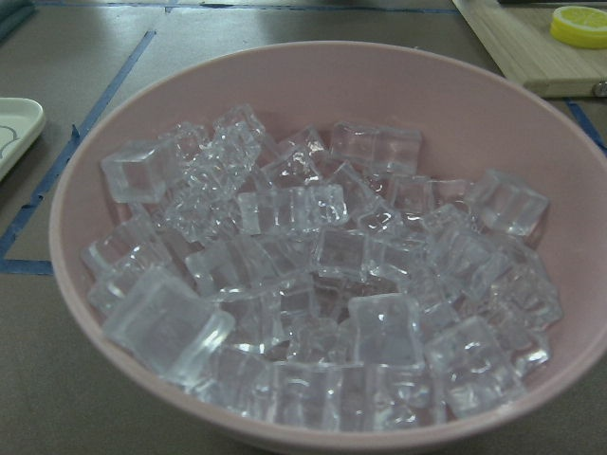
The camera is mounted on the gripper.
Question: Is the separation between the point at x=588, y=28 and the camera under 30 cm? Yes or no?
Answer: no

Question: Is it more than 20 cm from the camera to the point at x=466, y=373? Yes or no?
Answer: no

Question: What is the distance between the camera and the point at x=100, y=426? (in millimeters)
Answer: 195 mm

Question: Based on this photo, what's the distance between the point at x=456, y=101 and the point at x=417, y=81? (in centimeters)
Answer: 2.3 cm

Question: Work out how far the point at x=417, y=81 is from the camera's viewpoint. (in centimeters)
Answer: 23.0 cm

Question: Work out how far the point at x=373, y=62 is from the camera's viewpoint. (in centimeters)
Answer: 23.3 cm

